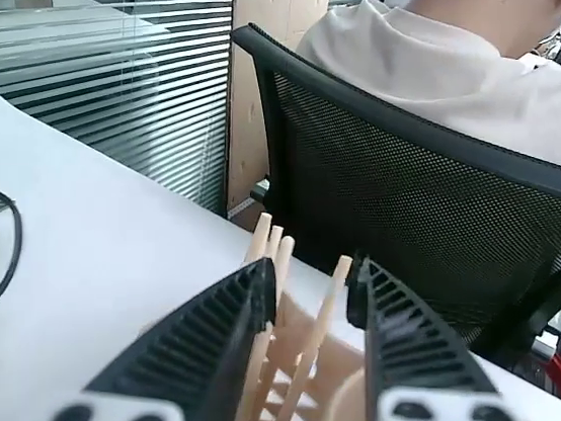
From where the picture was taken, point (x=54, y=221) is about 433mm away.
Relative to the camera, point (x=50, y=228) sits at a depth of 425mm.
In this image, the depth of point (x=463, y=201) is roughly 442mm.
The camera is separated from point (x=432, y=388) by 80mm.
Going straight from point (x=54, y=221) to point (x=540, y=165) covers 428mm.
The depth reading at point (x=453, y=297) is 576mm.
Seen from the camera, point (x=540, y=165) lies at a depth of 364mm.
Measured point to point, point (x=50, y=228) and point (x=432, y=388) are 417mm apart.
